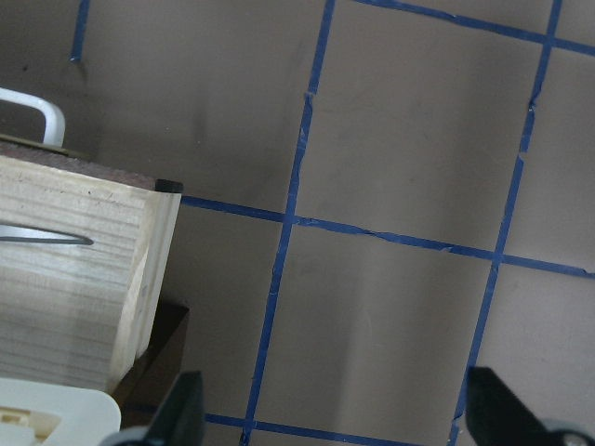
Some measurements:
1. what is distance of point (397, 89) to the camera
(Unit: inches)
Approx. 18.0 in.
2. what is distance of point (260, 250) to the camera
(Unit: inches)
Approx. 18.5 in.
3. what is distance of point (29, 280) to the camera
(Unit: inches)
Approx. 13.4 in.
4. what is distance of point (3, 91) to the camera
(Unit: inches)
Approx. 11.7 in.
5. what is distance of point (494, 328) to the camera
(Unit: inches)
Approx. 19.4 in.
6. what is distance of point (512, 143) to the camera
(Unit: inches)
Approx. 18.5 in.
